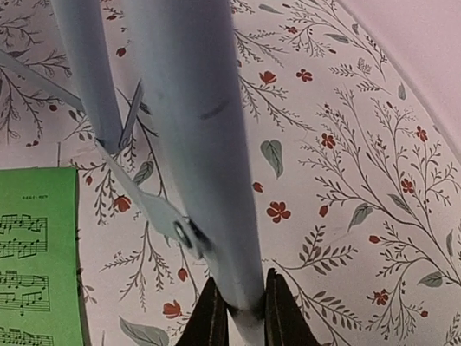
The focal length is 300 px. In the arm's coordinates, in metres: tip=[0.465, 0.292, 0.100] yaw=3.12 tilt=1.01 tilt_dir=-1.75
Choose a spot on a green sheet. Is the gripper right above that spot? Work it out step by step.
Green sheet: at (20, 255)
Spot straight below the gripper: (213, 293)
Offset right in the image ~ -0.133 m
Offset up in the image ~ 0.007 m
Image right, in the arm's axes = (cos(yaw), sin(yaw)) = (cos(3.12), sin(3.12)) = (-1.000, 0.022)
Image up, in the arm's axes = (-sin(yaw), cos(yaw)) = (-0.022, -1.000)
Move = offset right * image right + offset up * image up = -0.133 * (-1.000, 0.022) + 0.007 * (-0.022, -1.000) = (0.133, -0.010) m
New position = tip + move = (0.465, 0.292) + (0.133, -0.010) = (0.598, 0.282) m
Distance to move = sqrt(0.133**2 + (-0.010)**2) = 0.133 m
Lined up (within 0.02 m)? 0.133 >= 0.02, so no
